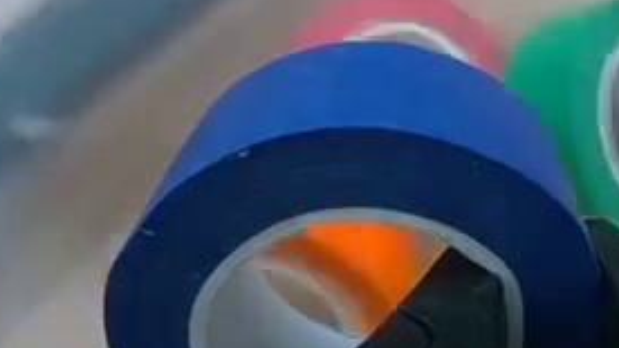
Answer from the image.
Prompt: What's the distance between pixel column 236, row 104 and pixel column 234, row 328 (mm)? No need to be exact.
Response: 29 millimeters

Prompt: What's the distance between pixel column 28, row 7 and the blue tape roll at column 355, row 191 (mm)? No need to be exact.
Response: 116 millimeters

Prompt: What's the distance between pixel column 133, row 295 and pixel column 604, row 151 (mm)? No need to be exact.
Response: 108 millimeters

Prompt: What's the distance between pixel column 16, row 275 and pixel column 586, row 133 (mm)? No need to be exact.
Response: 142 millimeters

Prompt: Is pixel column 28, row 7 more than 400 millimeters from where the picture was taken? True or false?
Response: false

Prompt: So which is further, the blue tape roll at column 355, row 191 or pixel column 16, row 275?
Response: pixel column 16, row 275

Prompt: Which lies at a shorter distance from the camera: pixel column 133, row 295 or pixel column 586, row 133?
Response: pixel column 133, row 295

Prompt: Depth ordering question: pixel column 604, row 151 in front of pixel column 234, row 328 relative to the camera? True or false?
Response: false

